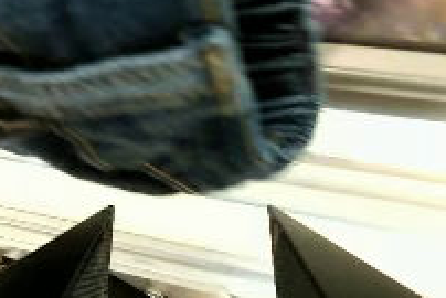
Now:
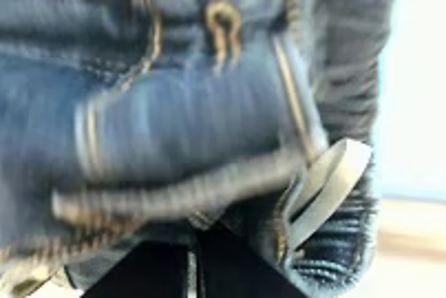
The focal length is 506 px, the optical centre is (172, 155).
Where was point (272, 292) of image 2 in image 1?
on the gripper
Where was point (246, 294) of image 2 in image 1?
on the gripper
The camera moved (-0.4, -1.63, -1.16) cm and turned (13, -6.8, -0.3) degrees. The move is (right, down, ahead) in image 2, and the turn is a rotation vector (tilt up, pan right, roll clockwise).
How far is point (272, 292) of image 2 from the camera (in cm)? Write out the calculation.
Match in image 1: it moves with the camera, so can't triangulate
Depth by eye ≈ 10.5 cm
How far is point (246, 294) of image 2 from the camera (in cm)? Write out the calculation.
Match in image 1: it moves with the camera, so can't triangulate
Depth by eye ≈ 10.5 cm
